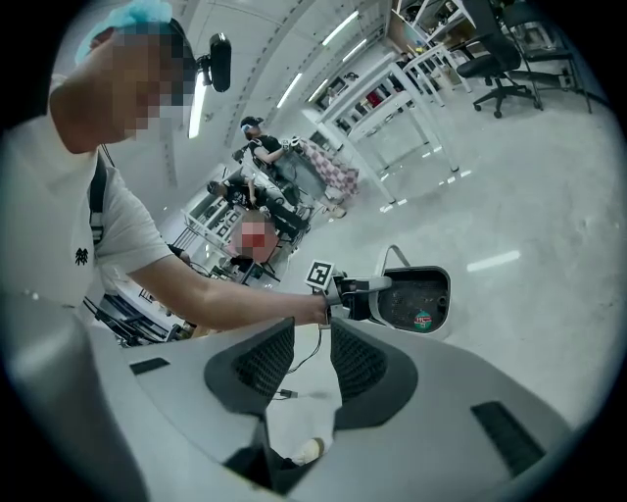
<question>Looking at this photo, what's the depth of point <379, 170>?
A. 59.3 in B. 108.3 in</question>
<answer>A. 59.3 in</answer>
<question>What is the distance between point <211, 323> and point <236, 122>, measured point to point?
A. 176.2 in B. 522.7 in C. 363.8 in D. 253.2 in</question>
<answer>A. 176.2 in</answer>
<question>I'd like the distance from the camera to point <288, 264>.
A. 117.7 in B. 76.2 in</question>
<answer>B. 76.2 in</answer>
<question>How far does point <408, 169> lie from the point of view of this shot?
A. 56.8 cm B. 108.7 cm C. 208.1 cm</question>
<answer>B. 108.7 cm</answer>
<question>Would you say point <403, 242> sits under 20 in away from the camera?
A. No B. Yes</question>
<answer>A. No</answer>
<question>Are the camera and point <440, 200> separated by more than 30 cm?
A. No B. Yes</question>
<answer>B. Yes</answer>
